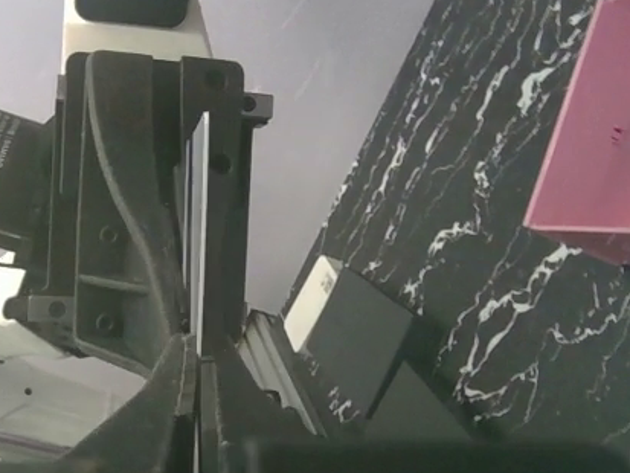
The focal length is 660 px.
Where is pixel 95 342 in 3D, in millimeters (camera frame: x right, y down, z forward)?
(-71, 34, 205)

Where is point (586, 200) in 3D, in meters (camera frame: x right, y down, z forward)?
(0.162, -0.021, 0.433)

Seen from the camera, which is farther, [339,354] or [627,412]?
[339,354]

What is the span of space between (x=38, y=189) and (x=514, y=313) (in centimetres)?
36.3

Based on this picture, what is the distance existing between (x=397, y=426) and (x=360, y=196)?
12.80 inches

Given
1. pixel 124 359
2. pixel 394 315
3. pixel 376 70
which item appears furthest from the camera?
pixel 376 70

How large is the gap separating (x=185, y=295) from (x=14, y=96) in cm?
68.5

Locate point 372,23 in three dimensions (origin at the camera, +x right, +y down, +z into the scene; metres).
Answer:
(0.067, -0.265, 0.853)

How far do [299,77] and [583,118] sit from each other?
0.476m

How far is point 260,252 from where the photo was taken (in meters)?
0.911

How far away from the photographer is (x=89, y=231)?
212mm

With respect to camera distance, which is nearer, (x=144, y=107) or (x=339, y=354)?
(x=144, y=107)

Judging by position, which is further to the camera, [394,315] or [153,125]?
[394,315]

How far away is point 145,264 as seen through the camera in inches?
7.45

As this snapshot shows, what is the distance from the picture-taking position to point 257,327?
925mm

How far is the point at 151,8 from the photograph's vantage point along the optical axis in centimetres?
23.9

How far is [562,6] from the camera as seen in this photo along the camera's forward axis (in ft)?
1.962

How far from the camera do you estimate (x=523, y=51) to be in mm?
621

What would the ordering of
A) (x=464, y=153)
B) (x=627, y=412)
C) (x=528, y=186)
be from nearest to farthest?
1. (x=627, y=412)
2. (x=528, y=186)
3. (x=464, y=153)

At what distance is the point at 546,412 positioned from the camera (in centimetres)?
45.7

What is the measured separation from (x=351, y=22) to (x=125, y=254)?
2.280 feet

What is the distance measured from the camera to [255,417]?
0.090 meters

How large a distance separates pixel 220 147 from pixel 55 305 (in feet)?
0.264
